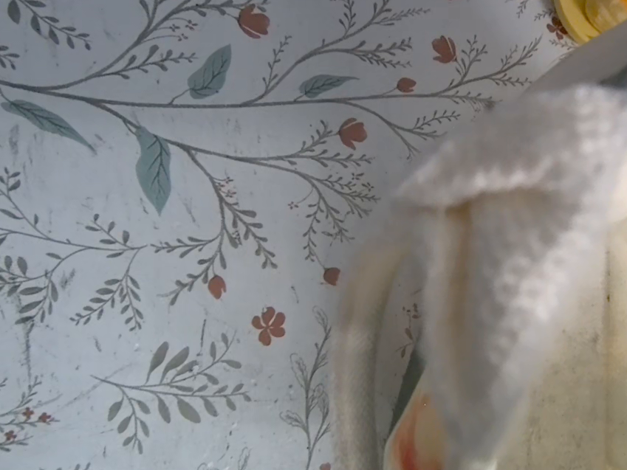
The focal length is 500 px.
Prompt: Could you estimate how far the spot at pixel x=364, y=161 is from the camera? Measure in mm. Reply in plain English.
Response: Roughly 281 mm.

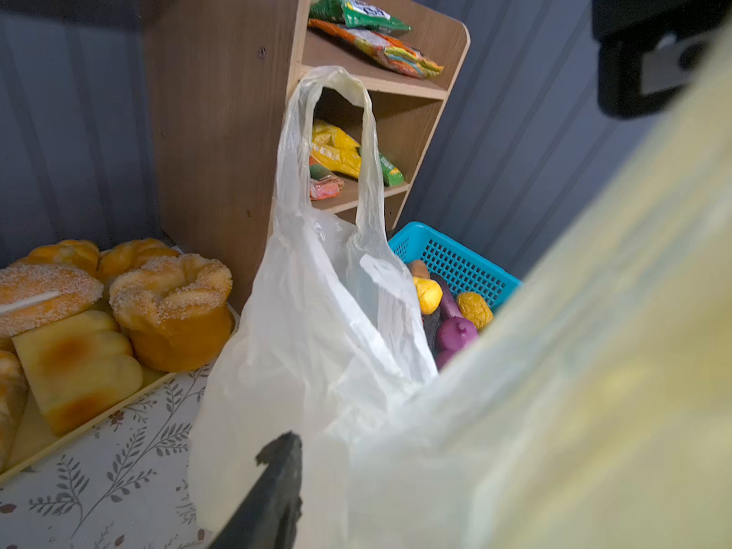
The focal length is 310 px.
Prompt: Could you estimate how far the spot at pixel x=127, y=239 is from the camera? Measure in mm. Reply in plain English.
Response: Roughly 495 mm.

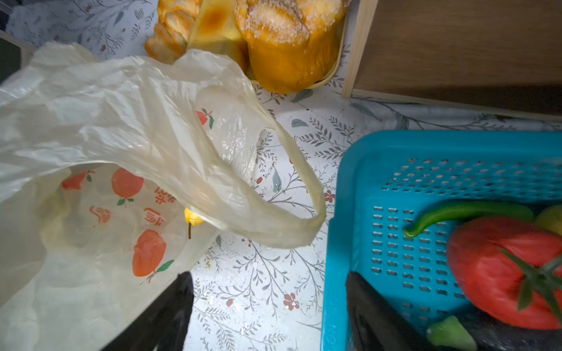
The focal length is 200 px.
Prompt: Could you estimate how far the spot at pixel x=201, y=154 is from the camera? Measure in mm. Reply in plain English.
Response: Roughly 122 mm.

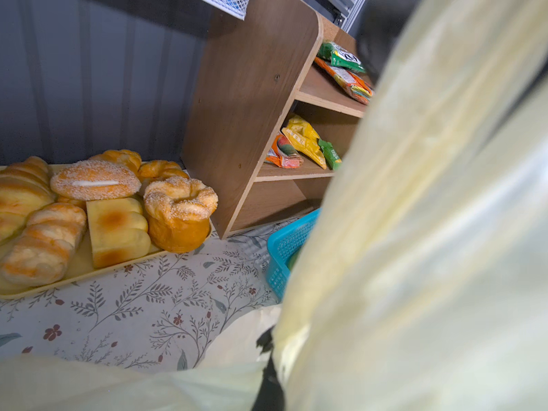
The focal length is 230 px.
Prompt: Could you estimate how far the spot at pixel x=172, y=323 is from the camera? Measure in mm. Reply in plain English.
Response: Roughly 367 mm.

